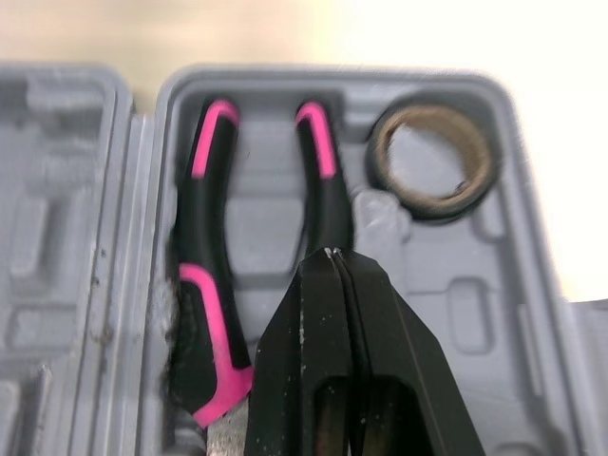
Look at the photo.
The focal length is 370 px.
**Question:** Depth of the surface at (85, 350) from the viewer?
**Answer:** 9.6 centimeters.

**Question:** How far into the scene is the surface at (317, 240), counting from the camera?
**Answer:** 11.1 centimeters.

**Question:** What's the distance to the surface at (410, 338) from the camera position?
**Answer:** 6.4 centimeters.

